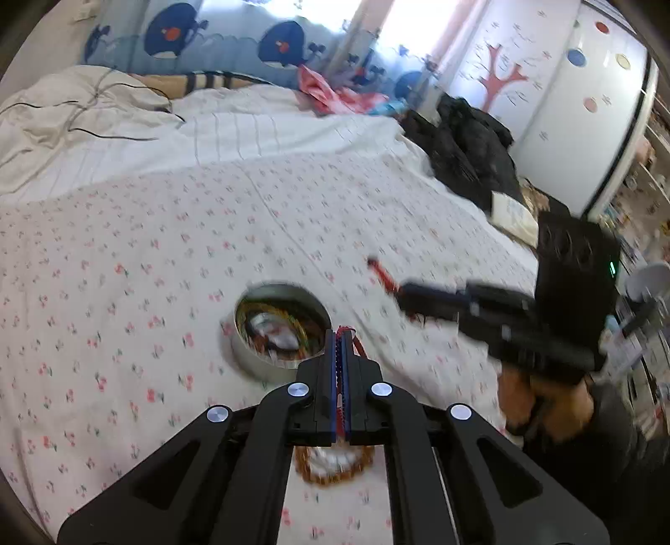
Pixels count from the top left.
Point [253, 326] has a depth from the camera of 0.246 metres.
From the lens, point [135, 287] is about 0.232 metres away.
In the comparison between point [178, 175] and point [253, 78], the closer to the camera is point [178, 175].
